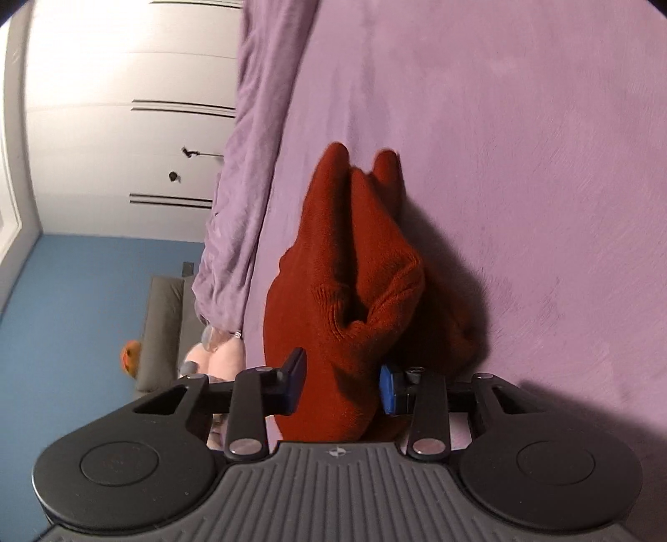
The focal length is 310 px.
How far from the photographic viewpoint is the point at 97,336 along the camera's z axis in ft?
5.469

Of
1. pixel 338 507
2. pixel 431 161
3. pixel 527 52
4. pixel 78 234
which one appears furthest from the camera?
pixel 78 234

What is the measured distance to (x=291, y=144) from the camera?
0.552 meters

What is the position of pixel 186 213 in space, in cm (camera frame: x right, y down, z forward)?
(-124.2, -57.5, 228.7)

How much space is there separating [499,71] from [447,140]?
0.050m

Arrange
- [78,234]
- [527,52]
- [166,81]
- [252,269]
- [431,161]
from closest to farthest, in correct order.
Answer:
[527,52], [431,161], [252,269], [166,81], [78,234]

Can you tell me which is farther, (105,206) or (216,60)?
(105,206)

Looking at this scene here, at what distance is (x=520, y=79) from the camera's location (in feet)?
0.316

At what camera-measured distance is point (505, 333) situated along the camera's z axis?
4.28 inches

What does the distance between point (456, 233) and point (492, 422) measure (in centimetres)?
10.0

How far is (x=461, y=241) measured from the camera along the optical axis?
138 millimetres

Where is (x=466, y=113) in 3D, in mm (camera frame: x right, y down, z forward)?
(66, -87, 132)

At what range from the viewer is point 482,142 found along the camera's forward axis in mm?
124

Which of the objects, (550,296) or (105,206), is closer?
(550,296)

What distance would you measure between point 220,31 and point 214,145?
84.5cm

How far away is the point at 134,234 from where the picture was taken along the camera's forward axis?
2.278 meters

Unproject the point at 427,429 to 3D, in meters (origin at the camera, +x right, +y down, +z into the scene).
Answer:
(0.020, 0.033, 0.063)

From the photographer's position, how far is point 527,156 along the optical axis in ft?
0.327

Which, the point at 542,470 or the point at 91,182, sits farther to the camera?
the point at 91,182

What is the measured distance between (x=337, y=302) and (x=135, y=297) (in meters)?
2.384

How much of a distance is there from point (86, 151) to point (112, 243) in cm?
86.5

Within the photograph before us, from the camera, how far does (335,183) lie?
0.178m

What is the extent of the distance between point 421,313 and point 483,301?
0.092 feet
